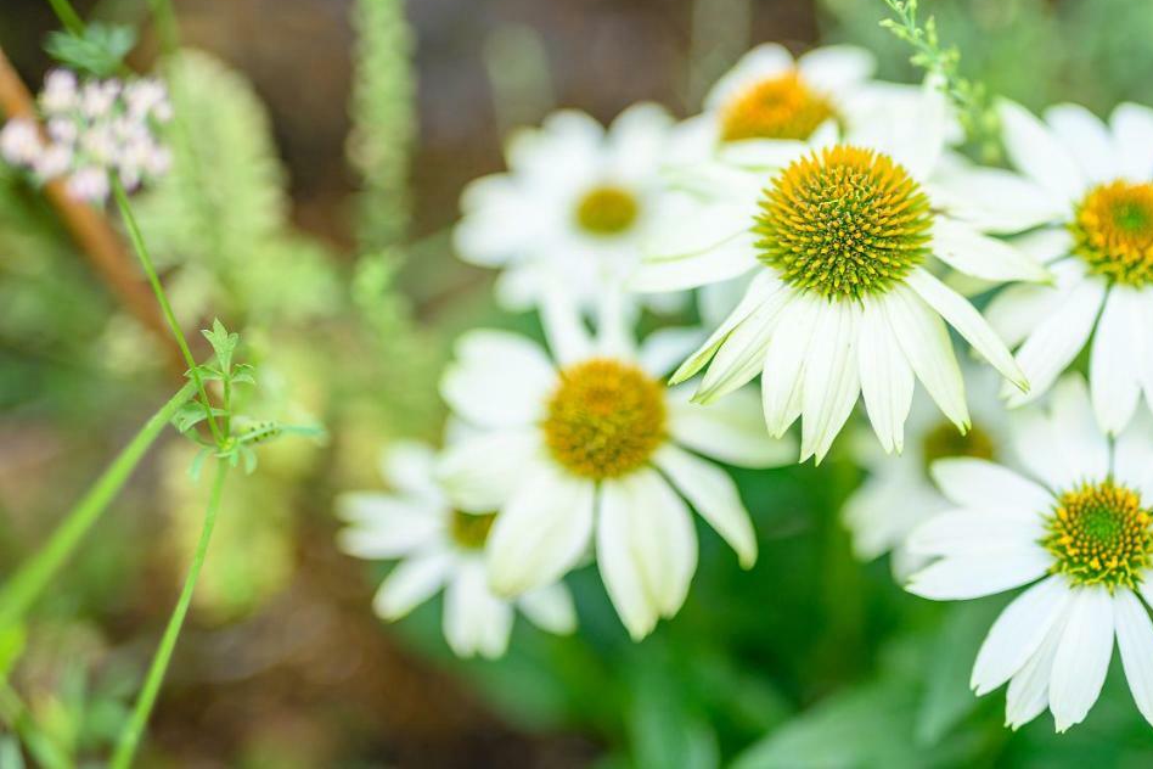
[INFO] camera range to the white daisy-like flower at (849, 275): 391 millimetres
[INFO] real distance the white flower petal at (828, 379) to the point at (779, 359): 12 millimetres
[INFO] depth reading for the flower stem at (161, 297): 370 millimetres
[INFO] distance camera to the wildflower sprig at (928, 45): 399 millimetres
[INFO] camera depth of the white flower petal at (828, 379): 380 millimetres
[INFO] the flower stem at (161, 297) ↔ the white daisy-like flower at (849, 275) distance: 147 millimetres
